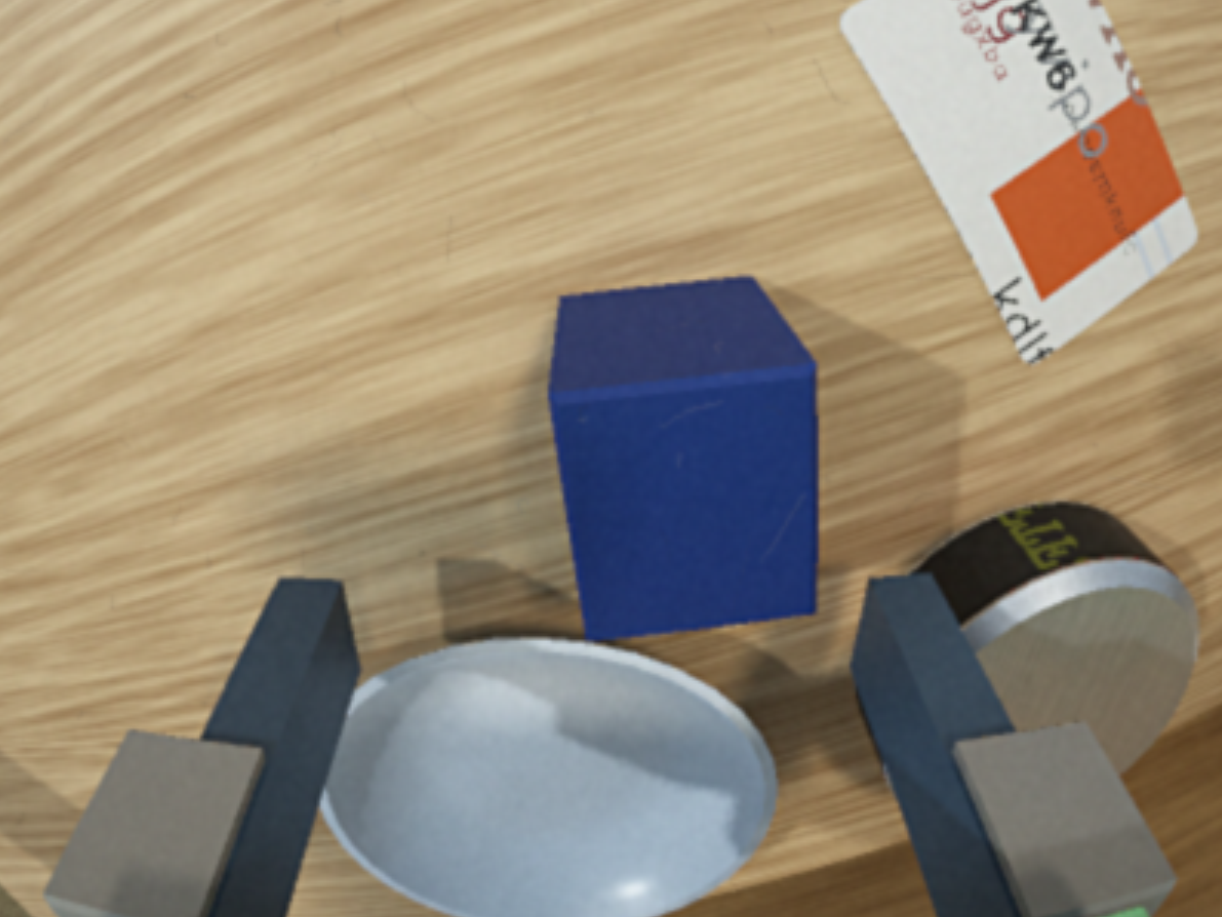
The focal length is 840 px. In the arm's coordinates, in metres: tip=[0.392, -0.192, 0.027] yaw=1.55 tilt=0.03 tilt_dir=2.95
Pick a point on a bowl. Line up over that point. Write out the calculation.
Bowl: at (549, 783)
Spot straight below the gripper: (603, 549)
Gap right in the picture ≈ -0.014 m
Gap up in the picture ≈ -0.072 m
Picture right, in the arm's axes = (cos(yaw), sin(yaw)) = (cos(1.55), sin(1.55)) = (0.021, 1.000)
Picture up, in the arm's axes = (-sin(yaw), cos(yaw)) = (-1.000, 0.021)
Move = gap right * picture right + gap up * picture up = -0.014 * (0.021, 1.000) + (-0.072) * (-1.000, 0.021) = (0.072, -0.016) m
Goal = tip + move = (0.392, -0.192) + (0.072, -0.016) = (0.464, -0.208) m
Distance to move = sqrt(0.072^2 + (-0.016)^2) = 0.074 m
Lined up already (within 0.02 m)? 0.074 >= 0.02, so no
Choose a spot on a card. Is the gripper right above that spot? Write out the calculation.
Card: at (1026, 124)
Spot straight below the gripper: (603, 549)
Gap right in the picture ≈ 0.084 m
Gap up in the picture ≈ 0.095 m
Picture right, in the arm's axes = (cos(yaw), sin(yaw)) = (cos(1.55), sin(1.55)) = (0.021, 1.000)
Picture up, in the arm's axes = (-sin(yaw), cos(yaw)) = (-1.000, 0.021)
Move = gap right * picture right + gap up * picture up = 0.084 * (0.021, 1.000) + 0.095 * (-1.000, 0.021) = (-0.093, 0.086) m
Goal = tip + move = (0.392, -0.192) + (-0.093, 0.086) = (0.299, -0.106) m
Distance to move = sqrt((-0.093)^2 + 0.086^2) = 0.127 m
Lined up (within 0.02 m)? 0.127 >= 0.02, so no
